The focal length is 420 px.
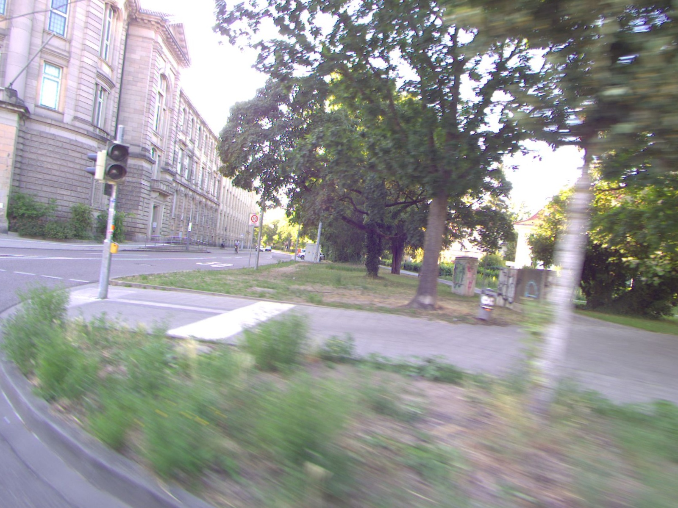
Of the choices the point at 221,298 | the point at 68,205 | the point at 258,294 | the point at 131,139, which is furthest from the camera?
the point at 131,139

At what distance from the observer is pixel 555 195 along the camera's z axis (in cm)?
2121

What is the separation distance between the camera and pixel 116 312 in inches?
307

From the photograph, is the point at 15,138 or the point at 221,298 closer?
the point at 221,298

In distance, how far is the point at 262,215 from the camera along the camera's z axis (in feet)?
76.3

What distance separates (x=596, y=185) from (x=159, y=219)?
4062cm

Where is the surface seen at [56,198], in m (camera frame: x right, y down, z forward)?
(-17.49, -3.29, 27.36)

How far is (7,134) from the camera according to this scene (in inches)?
966

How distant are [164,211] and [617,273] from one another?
36.9 metres

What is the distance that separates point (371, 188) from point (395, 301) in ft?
18.2

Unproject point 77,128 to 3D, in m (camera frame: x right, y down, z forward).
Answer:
(-16.59, -7.64, 28.03)

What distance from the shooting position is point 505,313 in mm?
12662

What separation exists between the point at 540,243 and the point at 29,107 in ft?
98.9

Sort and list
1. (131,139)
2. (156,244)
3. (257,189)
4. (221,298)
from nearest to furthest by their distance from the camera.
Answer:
(221,298)
(257,189)
(131,139)
(156,244)

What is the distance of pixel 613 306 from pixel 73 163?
32.4m

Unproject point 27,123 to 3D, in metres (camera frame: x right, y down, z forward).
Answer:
(-18.29, -7.38, 26.16)

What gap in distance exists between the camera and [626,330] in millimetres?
11811

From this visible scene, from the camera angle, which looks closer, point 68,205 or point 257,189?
point 257,189

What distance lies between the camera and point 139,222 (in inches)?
1377

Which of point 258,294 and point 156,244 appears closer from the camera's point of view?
point 258,294

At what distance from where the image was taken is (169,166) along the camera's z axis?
4127 centimetres

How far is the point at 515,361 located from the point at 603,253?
53.6ft

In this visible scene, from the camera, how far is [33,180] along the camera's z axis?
2648 cm
